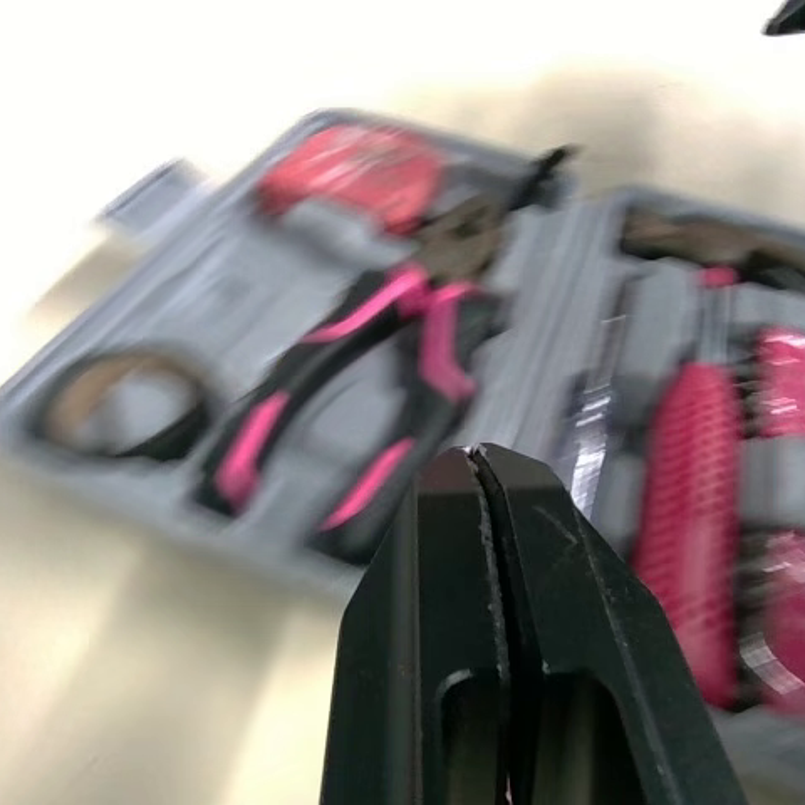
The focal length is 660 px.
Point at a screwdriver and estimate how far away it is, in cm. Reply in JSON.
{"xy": [688, 537], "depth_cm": 15.6}
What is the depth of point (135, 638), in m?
0.148
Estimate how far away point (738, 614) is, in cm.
14.6
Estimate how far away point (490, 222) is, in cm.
23.1
